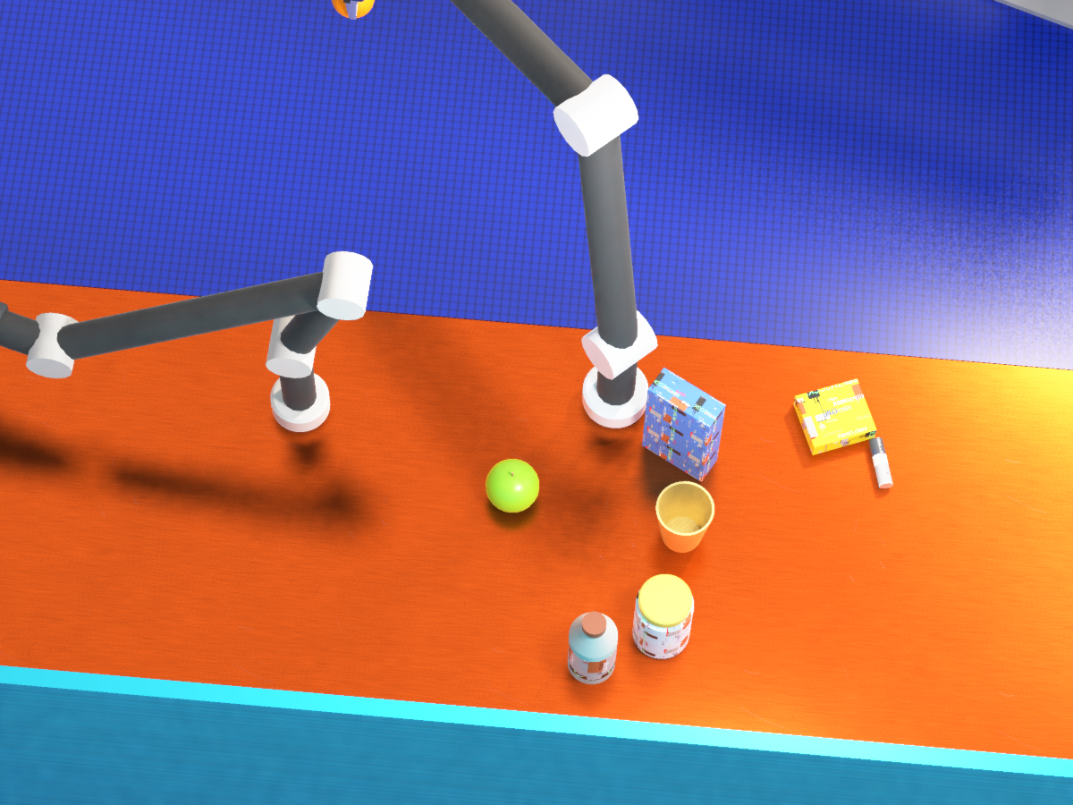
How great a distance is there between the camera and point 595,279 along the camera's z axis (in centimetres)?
384.4

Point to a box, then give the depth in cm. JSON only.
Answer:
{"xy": [834, 417], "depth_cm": 411.7}

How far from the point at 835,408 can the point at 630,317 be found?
360 millimetres

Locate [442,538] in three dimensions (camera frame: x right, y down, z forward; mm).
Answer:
(-121, 174, 4071)

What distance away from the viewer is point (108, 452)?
4116 millimetres

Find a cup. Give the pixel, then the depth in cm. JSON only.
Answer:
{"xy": [684, 515], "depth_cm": 408.0}

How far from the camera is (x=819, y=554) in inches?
160.14

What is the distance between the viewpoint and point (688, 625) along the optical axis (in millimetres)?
3941

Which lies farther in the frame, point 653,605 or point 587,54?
point 587,54

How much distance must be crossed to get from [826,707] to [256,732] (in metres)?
0.807

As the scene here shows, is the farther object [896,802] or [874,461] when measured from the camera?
[874,461]

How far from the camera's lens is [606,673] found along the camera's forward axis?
397.4cm

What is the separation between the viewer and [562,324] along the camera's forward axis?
493.2 centimetres

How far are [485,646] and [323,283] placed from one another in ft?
1.764

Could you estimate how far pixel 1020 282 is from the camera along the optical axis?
4970 millimetres

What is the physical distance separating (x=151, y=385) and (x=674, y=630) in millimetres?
778

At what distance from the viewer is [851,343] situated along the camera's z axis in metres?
4.923

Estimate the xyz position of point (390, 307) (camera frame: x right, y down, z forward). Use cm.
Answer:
(-22.7, -14.8, 494.1)

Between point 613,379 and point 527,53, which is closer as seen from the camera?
point 527,53
